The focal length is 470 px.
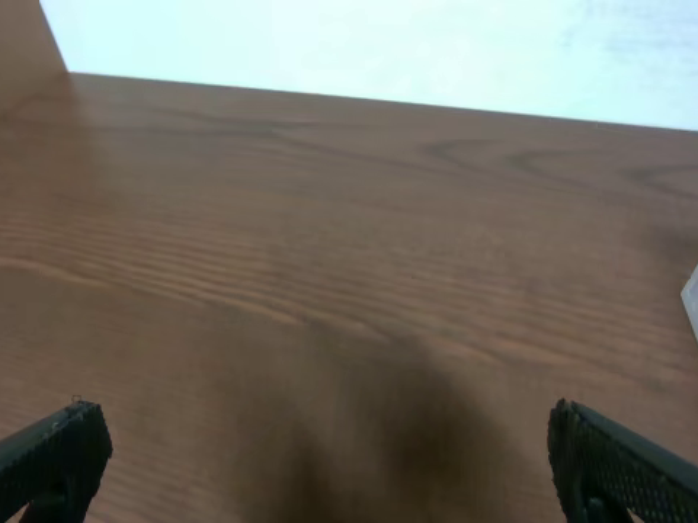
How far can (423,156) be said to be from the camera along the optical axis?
1.631 feet

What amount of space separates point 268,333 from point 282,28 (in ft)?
1.258

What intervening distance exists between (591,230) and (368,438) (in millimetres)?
273

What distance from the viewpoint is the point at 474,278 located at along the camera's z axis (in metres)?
0.375

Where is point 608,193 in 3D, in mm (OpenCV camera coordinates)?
(242, -63, 454)

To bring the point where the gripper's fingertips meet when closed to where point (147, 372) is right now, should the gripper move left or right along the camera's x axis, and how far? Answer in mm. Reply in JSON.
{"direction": "left", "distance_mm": 129}

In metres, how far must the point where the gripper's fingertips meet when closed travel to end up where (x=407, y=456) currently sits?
0.200

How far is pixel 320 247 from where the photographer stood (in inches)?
15.63

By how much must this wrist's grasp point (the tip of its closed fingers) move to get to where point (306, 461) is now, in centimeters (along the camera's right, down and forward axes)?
(-1.9, 8.1, 17.6)

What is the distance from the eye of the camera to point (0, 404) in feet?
0.950

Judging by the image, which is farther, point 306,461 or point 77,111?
point 77,111

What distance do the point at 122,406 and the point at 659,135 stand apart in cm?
58.3

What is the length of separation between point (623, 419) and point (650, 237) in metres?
0.188

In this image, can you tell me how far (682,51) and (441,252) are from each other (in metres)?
0.327

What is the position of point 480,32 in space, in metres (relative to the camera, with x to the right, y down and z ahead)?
(0.137, -0.239, 0.499)

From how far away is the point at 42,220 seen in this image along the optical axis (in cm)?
42.0

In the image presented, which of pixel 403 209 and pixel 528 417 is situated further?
pixel 403 209

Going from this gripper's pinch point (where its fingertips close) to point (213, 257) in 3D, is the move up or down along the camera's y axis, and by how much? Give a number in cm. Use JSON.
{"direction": "up", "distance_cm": 3.7}

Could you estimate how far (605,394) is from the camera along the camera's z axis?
30.6 cm

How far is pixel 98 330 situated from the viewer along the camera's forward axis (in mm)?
333

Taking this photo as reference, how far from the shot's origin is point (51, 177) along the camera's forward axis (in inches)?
18.39

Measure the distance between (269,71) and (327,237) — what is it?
0.292m

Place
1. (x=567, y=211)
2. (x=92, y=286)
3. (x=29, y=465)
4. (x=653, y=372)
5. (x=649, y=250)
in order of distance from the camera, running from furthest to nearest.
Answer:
1. (x=567, y=211)
2. (x=649, y=250)
3. (x=92, y=286)
4. (x=653, y=372)
5. (x=29, y=465)

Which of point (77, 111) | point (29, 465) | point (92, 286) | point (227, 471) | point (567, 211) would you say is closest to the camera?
point (29, 465)

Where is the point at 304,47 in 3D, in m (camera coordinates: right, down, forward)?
(-0.053, -0.252, 0.553)

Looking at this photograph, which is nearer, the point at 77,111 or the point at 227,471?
the point at 227,471

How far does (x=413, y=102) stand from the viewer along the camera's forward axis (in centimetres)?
57.3
